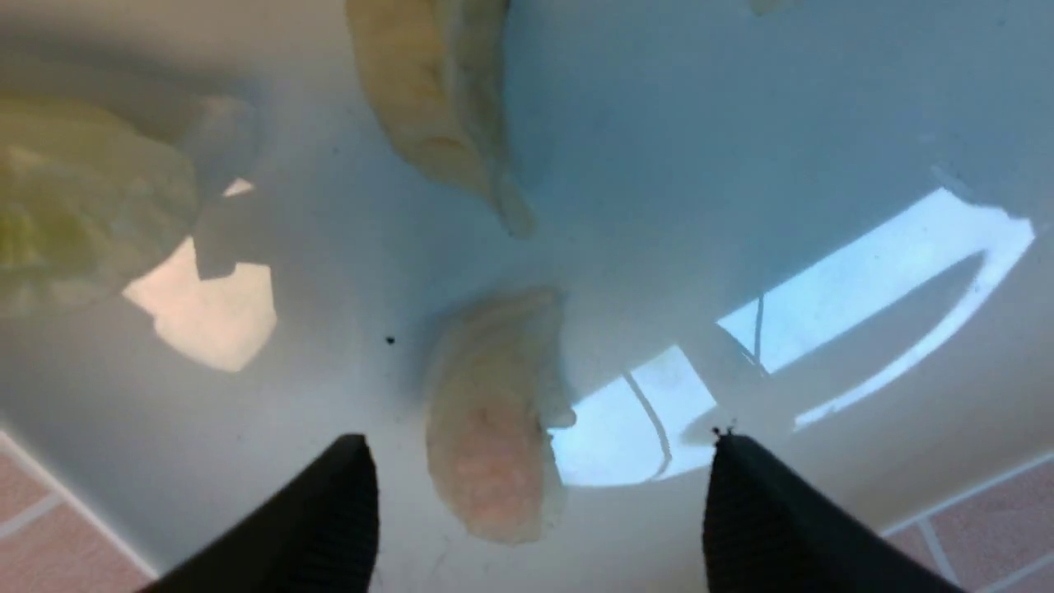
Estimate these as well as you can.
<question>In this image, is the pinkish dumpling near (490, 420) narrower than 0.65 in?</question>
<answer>No</answer>
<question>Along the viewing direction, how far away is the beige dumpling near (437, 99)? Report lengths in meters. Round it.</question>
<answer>0.10 m</answer>
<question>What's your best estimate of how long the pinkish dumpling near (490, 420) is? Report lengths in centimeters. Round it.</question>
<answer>5 cm</answer>
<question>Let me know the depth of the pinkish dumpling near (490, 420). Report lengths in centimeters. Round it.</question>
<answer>14 cm</answer>
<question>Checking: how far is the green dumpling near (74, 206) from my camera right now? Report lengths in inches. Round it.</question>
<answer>4 in</answer>
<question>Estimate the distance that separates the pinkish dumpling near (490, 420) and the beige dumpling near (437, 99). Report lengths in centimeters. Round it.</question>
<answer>6 cm</answer>
